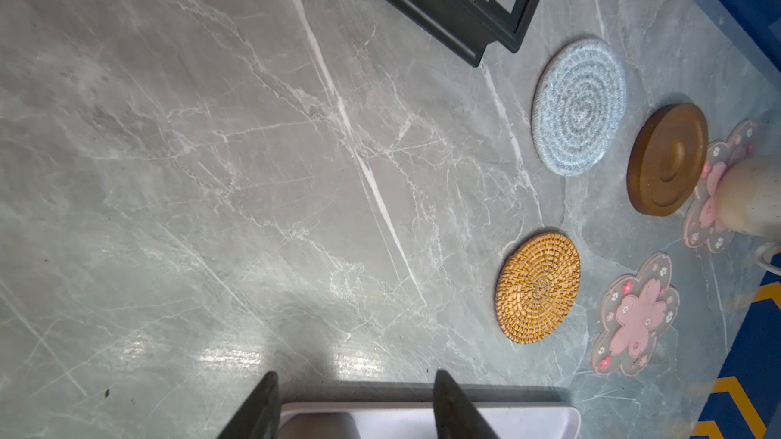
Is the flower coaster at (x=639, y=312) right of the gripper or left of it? Right
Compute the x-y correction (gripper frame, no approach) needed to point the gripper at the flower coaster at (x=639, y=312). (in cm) Right by 34.4 centimetres; down by 16.3 centimetres
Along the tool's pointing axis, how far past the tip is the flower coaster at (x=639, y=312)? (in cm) 20.7 centimetres
